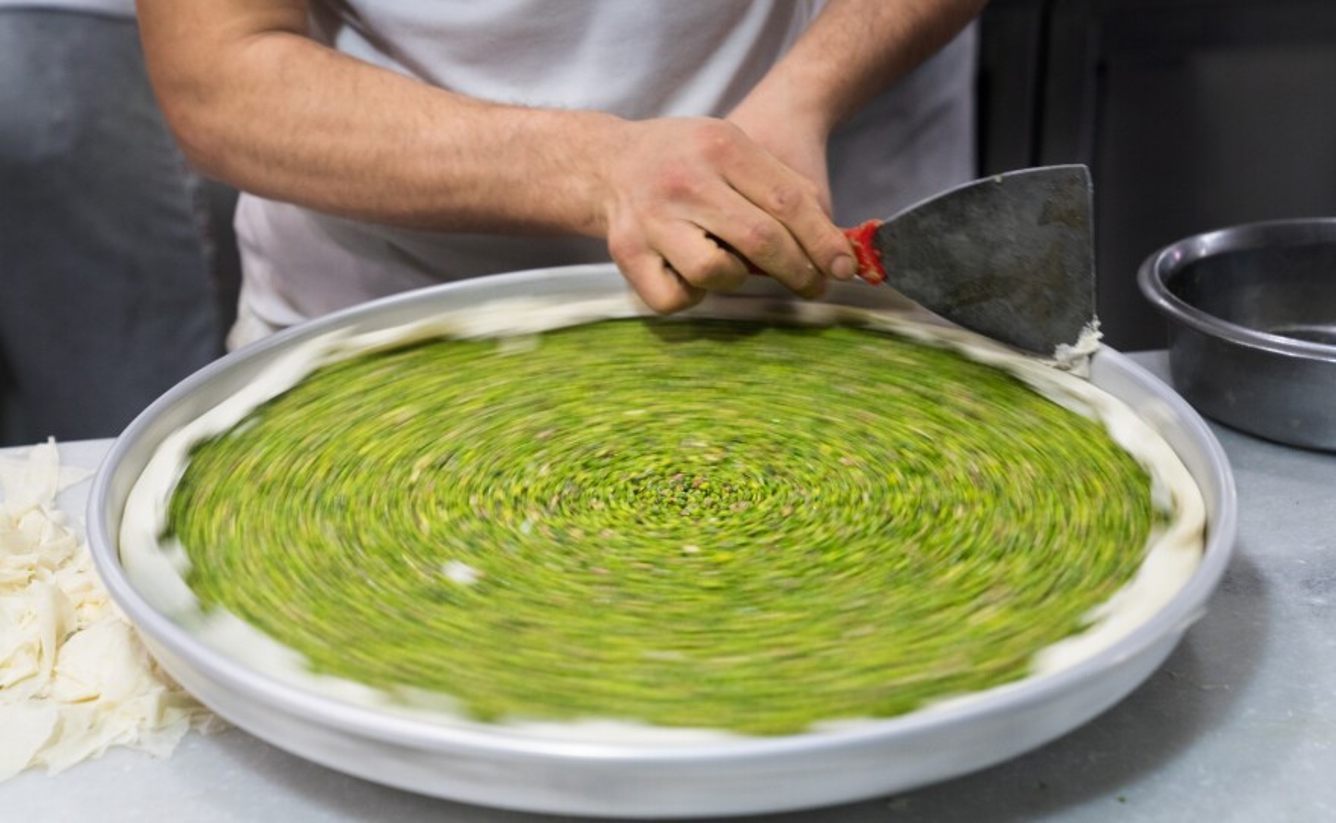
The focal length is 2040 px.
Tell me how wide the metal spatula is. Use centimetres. Approximately 8.8 centimeters.
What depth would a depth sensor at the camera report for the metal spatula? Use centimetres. Approximately 111.6 centimeters.
